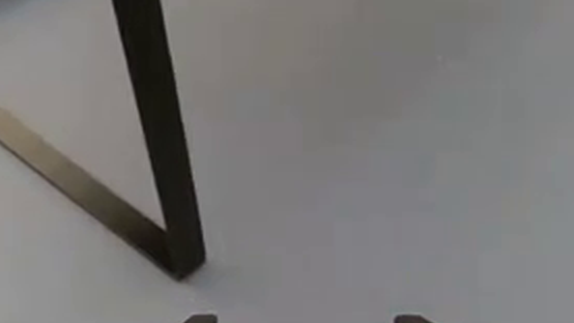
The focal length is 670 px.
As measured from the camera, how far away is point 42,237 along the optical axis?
0.706 ft

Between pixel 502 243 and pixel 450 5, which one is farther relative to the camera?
pixel 450 5

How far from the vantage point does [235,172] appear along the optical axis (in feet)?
0.784

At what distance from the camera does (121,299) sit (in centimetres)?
19.6

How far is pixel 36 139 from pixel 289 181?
99 mm

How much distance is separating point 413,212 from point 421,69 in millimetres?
83

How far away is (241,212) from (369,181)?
0.151 ft

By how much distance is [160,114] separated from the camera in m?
0.157

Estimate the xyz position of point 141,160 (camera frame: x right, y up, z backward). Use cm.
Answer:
(-5.3, 0.0, -24.4)

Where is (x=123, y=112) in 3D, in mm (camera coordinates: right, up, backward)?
(-65, 19, -266)

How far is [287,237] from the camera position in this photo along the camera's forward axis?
21.5cm

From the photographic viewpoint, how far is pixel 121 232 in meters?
0.216

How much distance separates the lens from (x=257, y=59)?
0.960ft

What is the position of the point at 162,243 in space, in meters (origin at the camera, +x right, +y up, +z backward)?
(-0.040, -0.026, -0.213)

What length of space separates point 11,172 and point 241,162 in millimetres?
84

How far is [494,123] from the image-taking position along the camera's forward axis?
0.848 feet

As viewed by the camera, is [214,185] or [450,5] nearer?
[214,185]

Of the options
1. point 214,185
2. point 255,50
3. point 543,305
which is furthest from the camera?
point 255,50

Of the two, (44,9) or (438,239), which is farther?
(44,9)

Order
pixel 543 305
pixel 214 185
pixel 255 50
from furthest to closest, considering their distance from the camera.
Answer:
pixel 255 50 > pixel 214 185 > pixel 543 305

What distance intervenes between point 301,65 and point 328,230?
0.313 ft

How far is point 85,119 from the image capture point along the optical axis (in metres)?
0.262

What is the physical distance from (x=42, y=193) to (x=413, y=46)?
16.6cm
